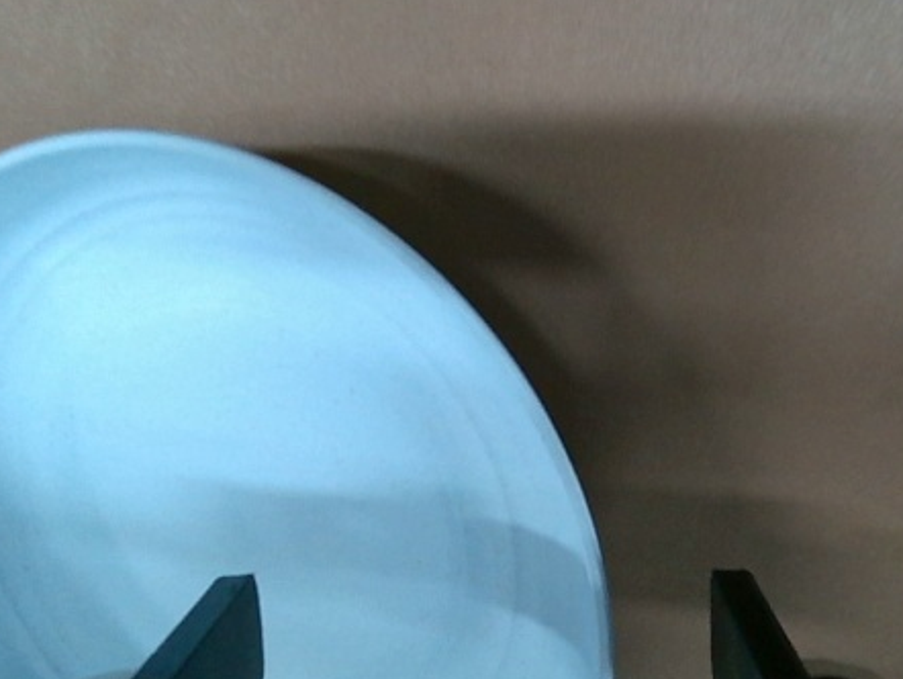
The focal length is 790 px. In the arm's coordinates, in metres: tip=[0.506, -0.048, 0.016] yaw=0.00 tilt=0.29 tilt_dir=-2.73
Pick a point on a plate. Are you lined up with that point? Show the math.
Plate: at (172, 371)
Where the gripper would land: (509, 548)
Error right in the image ≈ -0.089 m
Error up in the image ≈ 0.034 m
Image right, in the arm's axes = (cos(yaw), sin(yaw)) = (cos(0.00), sin(0.00)) = (1.000, 0.000)
Image up, in the arm's axes = (-sin(yaw), cos(yaw)) = (0.000, 1.000)
Move = error right × image right + error up × image up = -0.089 × (1.000, 0.000) + 0.034 × (0.000, 1.000) = (-0.089, 0.034) m
New position = tip + move = (0.506, -0.048) + (-0.089, 0.034) = (0.417, -0.014) m
Length of the move = √((-0.089)² + 0.034²) = 0.095 m
Lined up (within 0.02 m)? 0.095 ≥ 0.02, so no
